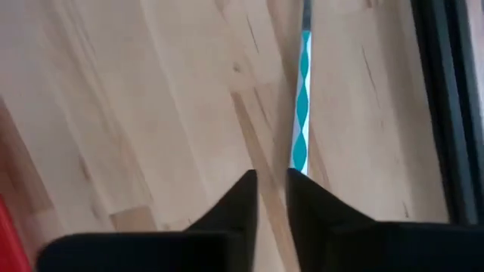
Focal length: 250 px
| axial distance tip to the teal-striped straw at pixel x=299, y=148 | 7.5 centimetres |
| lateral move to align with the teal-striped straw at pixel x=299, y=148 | 2.9 centimetres to the right |
